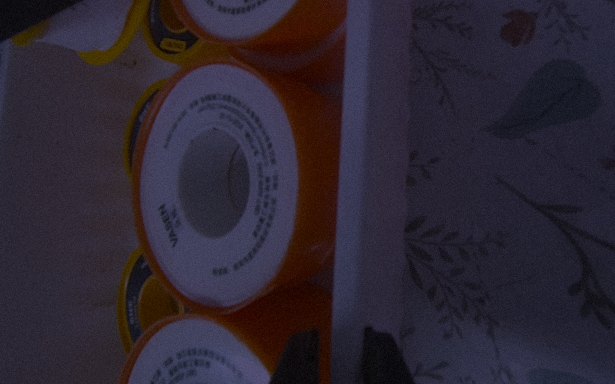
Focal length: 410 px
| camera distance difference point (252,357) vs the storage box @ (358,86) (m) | 0.03 |
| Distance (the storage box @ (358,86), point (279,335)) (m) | 0.07 |
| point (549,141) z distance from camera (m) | 0.12 |
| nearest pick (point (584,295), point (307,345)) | point (307,345) |
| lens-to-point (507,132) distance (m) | 0.13 |
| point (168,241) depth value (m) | 0.14 |
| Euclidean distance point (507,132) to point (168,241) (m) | 0.12 |
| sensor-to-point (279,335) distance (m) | 0.12 |
